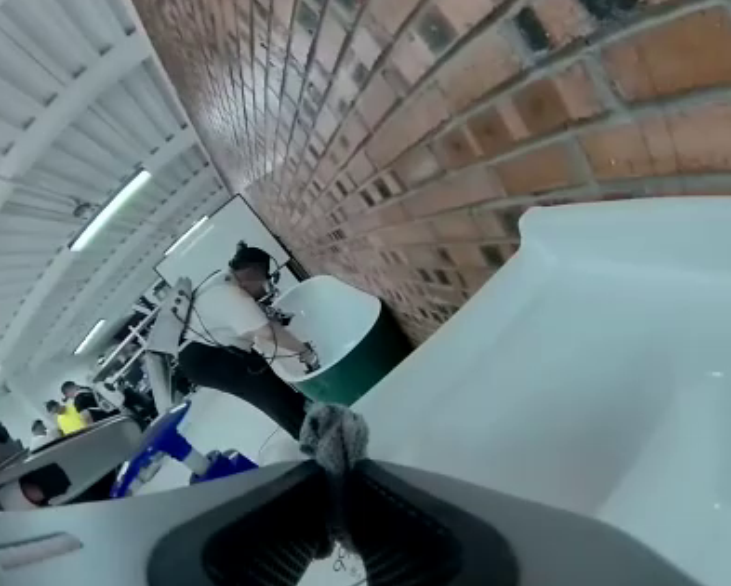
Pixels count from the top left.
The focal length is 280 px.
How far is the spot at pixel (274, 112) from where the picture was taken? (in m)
0.71
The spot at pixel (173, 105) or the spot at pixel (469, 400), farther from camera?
spot at pixel (173, 105)
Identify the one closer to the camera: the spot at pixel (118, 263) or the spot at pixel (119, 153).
spot at pixel (119, 153)
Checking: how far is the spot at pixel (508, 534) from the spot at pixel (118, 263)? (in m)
4.84
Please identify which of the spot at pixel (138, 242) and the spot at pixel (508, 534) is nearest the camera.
spot at pixel (508, 534)
